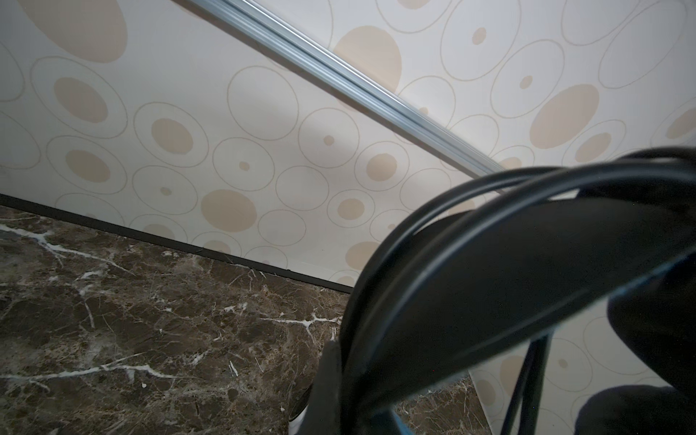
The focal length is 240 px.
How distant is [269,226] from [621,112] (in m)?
0.68

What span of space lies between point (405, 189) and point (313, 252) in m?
0.26

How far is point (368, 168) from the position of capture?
0.46m

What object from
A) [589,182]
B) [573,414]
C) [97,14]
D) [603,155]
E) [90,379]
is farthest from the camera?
[573,414]

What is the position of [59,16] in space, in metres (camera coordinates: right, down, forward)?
(-0.335, -0.220, 0.284)

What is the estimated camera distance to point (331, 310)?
584 millimetres

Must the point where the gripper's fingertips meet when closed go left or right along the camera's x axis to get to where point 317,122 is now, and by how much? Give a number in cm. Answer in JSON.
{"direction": "left", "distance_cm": 4.3}

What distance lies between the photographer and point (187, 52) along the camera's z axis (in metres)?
0.32

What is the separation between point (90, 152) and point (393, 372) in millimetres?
551

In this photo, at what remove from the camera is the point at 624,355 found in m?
0.50

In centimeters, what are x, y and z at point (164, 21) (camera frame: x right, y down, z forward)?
(-22.0, -22.3, 29.6)

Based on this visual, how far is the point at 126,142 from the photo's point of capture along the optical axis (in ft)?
1.26

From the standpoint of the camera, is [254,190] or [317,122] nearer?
[317,122]

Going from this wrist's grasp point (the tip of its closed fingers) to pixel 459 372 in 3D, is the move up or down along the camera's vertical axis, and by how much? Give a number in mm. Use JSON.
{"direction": "up", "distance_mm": 17}

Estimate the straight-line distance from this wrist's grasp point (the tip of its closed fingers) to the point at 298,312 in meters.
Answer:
0.48

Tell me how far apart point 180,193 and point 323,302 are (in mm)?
371

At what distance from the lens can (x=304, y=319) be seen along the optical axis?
0.53m

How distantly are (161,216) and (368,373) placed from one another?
1.838ft

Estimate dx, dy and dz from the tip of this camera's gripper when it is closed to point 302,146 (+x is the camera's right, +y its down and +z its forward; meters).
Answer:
(-0.072, -0.165, 0.323)

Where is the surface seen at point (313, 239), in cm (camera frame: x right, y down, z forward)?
(-7.4, 4.9, 57.2)

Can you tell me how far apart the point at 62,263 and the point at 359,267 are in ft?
1.83

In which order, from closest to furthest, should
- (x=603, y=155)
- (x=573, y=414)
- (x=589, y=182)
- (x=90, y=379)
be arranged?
(x=589, y=182), (x=90, y=379), (x=603, y=155), (x=573, y=414)

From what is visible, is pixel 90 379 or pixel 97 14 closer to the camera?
pixel 97 14

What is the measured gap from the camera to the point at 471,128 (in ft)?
1.37

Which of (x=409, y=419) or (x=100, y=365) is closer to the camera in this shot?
(x=409, y=419)

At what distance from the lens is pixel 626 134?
44.9cm

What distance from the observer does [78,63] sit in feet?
1.03
